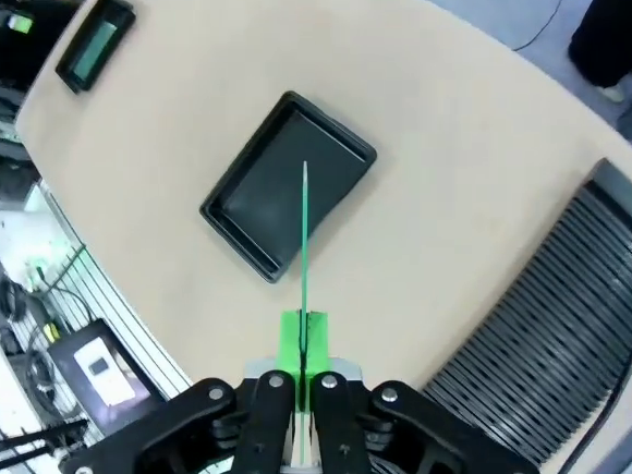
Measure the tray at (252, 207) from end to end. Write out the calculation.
Real span ≈ 19.1 cm
Endpoints: (236, 250), (334, 120)
Apparent span = √((334 - 236)² + (250 - 120)²) = 163 px
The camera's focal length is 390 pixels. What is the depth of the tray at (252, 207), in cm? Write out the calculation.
Depth = focal length · real span / apparent span = 390 · 19.1 / 163 = 45.7 cm
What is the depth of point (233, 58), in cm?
51.9
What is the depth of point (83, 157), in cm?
61.7
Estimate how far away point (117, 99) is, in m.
0.596
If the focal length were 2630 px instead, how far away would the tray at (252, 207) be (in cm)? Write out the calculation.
Depth = focal length · real span / apparent span = 2630 · 19.1 / 163 = 308.2 cm
